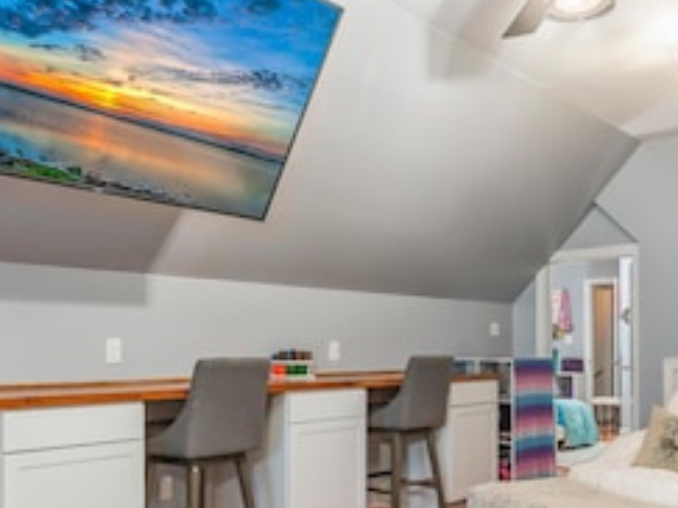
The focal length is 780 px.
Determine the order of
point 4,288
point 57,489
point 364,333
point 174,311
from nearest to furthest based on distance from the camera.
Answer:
point 57,489 → point 4,288 → point 174,311 → point 364,333

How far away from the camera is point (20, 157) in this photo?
2919mm

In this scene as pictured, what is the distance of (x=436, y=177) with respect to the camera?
4.62 metres

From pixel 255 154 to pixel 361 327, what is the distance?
187 cm

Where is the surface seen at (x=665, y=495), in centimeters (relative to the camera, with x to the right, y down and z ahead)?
(128, 95, 289)

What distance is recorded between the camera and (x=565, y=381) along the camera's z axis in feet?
29.8

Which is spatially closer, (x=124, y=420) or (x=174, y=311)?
(x=124, y=420)

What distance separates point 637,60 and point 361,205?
1642 mm

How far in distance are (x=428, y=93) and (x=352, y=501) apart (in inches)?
83.0

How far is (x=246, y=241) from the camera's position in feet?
13.4

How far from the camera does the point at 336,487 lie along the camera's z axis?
3741 millimetres

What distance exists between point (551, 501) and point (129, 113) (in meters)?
2.18

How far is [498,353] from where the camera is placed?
20.9ft

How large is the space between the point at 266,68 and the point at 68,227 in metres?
1.07

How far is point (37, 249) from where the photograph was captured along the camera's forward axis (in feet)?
11.1

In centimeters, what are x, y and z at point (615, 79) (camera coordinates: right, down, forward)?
(157, -96, 448)

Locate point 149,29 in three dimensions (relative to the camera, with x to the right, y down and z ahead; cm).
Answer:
(-66, -77, 292)

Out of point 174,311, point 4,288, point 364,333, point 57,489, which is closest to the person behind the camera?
point 57,489

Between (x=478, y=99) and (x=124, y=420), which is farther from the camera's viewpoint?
(x=478, y=99)

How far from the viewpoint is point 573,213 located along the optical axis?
19.5 ft

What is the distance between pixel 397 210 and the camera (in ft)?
15.2

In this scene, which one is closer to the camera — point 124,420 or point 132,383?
point 124,420

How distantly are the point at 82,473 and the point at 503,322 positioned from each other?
4.29 meters
